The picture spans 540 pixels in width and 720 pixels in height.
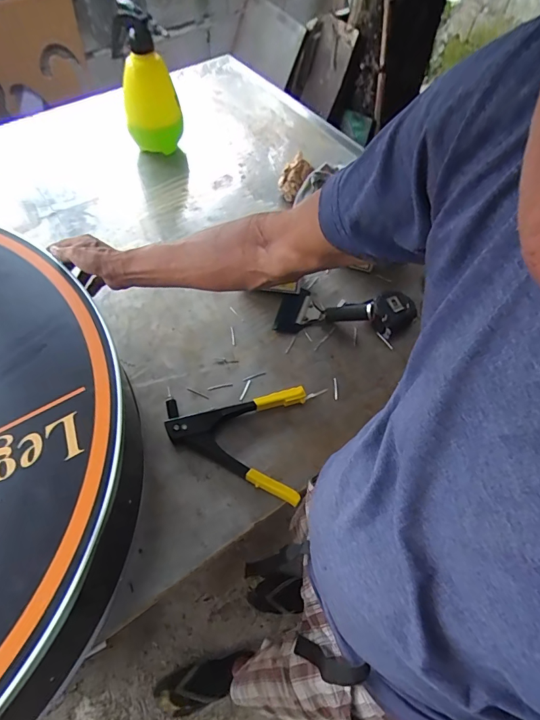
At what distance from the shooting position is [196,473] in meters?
0.63

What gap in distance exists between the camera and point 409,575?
0.29 metres

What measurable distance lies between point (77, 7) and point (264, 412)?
197.0cm

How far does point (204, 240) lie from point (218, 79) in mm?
1080

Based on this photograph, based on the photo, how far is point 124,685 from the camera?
1.01 metres

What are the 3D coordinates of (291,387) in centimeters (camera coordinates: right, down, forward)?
(3.6, 5.2, 71.1)

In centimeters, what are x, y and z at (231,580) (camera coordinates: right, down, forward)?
(-11.8, 68.4, 119.6)

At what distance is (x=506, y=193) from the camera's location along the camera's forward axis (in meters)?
0.24

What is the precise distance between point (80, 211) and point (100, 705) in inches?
49.27

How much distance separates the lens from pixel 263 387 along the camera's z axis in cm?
72.8

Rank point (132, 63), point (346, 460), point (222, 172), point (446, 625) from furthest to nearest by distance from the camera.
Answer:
1. point (222, 172)
2. point (132, 63)
3. point (346, 460)
4. point (446, 625)

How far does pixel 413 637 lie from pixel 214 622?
103.6cm

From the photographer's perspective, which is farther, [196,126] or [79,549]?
[196,126]

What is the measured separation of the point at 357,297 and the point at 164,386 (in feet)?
1.37

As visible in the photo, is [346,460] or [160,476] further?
[160,476]

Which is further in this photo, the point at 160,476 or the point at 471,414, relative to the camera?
the point at 160,476

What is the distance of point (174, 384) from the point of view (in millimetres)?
720

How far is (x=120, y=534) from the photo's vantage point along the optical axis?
1.815ft

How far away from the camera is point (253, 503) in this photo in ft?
1.97

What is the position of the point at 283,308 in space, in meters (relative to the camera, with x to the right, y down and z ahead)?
(0.025, -0.093, 0.826)

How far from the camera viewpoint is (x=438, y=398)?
9.88 inches

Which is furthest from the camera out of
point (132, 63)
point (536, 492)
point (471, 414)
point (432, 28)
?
point (432, 28)

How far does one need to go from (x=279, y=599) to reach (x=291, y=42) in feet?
7.49
